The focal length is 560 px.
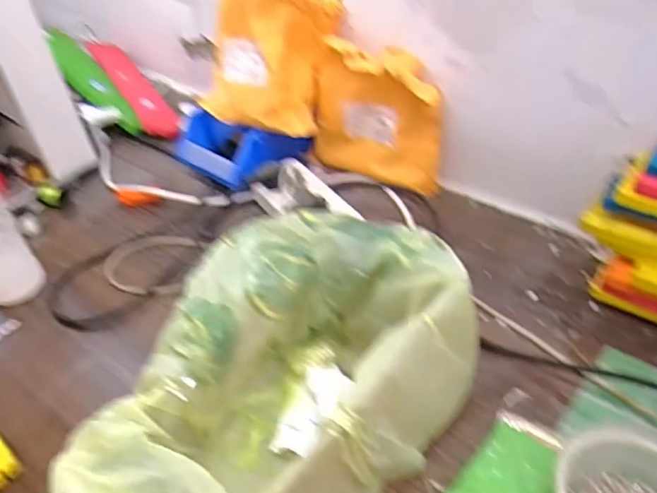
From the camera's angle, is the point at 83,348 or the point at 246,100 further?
the point at 246,100

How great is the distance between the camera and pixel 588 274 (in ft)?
1.87

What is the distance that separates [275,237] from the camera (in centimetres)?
46.9

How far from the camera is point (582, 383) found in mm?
477

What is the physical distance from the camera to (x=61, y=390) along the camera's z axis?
0.53 m

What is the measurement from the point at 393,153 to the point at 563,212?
21.0 cm

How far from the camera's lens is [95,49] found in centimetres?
101.6

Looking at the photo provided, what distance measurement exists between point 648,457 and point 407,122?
0.41 m

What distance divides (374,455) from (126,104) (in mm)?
726

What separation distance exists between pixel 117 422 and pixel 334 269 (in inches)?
7.74

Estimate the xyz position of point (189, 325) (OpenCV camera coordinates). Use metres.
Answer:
(-0.107, 0.060, 0.428)

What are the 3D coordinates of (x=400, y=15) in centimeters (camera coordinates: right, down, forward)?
(8.3, -26.5, 63.9)

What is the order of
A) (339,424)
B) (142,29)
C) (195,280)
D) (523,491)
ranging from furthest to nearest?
(142,29) → (195,280) → (523,491) → (339,424)

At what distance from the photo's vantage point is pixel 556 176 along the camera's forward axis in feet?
1.98

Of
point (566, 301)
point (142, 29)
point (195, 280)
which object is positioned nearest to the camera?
point (195, 280)

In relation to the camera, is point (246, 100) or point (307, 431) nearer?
point (307, 431)

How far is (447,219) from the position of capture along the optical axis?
651 mm

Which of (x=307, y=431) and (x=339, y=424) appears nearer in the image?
(x=339, y=424)

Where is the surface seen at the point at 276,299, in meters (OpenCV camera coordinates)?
(-0.041, 0.042, 0.441)

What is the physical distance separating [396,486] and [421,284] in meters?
0.16

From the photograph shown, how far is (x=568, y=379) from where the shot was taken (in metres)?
0.48

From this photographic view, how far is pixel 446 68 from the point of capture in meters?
0.62

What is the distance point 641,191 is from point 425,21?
28.5 cm
